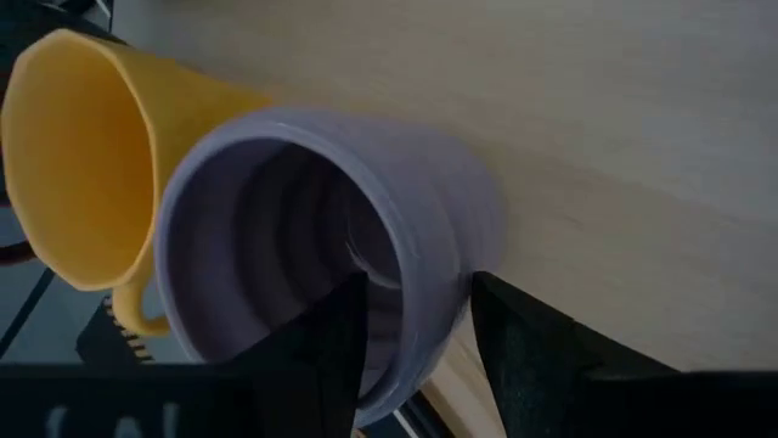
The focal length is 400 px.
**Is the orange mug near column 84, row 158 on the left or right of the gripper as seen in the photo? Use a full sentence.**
Aligning the TCP with the orange mug near column 84, row 158 requires a shift to the left.

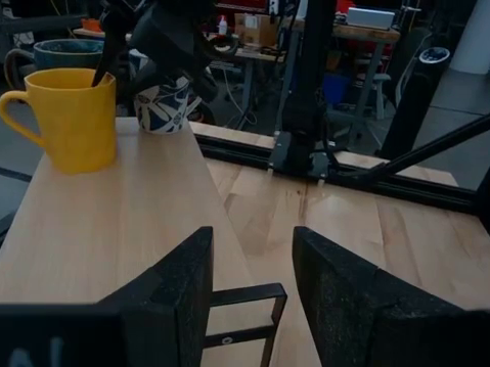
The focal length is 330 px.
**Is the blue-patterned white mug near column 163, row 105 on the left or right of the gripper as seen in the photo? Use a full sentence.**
Aligning the TCP with the blue-patterned white mug near column 163, row 105 requires a shift to the left.

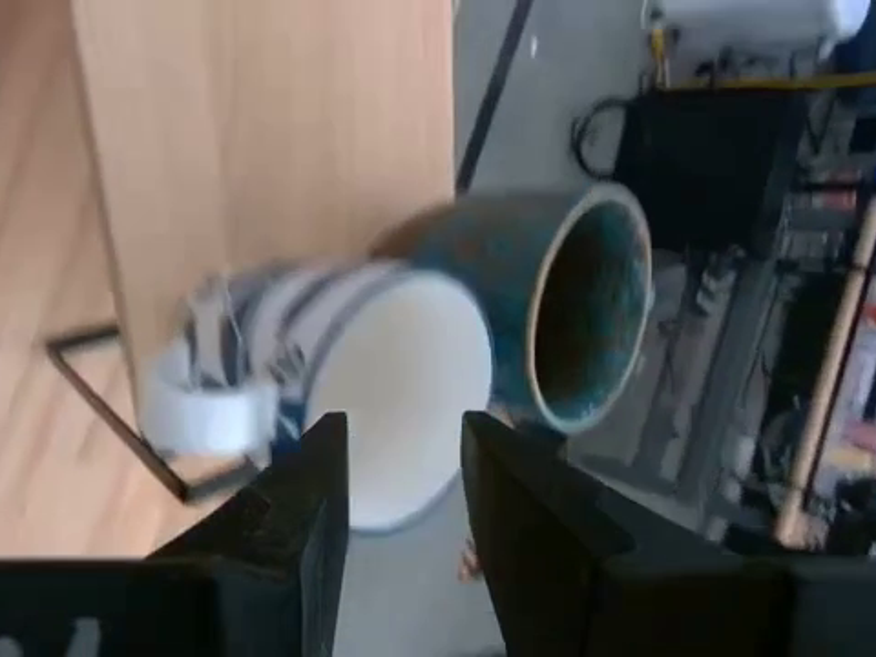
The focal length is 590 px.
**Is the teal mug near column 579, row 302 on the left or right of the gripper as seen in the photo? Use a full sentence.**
Aligning the TCP with the teal mug near column 579, row 302 requires a shift to the right.

